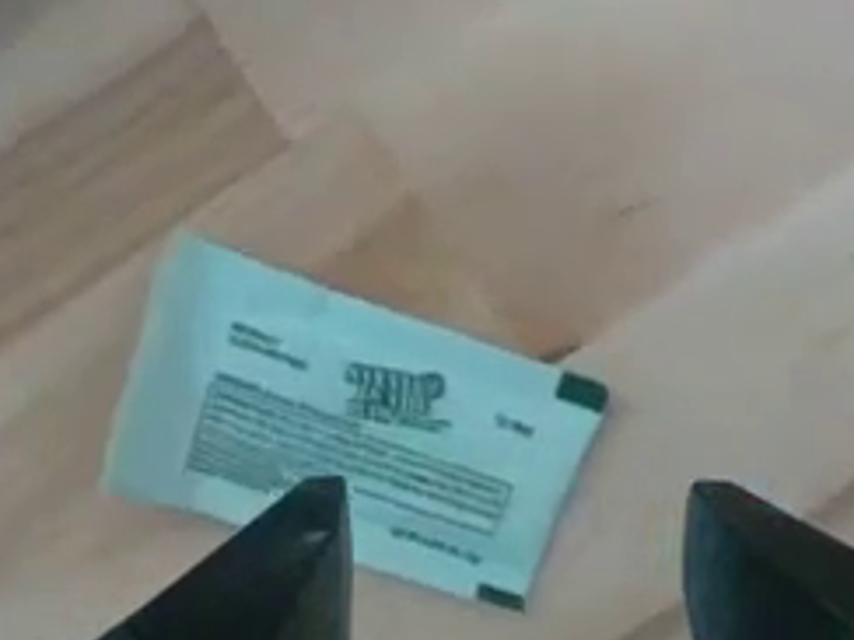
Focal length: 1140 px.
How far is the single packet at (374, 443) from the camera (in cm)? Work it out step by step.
True size ≈ 6.1 cm
Endpoints: (134, 358), (562, 511)
Size in pixels = √((562 - 134)² + (511 - 358)²) = 455 px
Depth = focal length × true size / size in pixels = 1140 × 6.1 / 455 = 15.3 cm
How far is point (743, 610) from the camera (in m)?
0.090
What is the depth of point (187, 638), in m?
0.072
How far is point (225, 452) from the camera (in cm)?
15.3
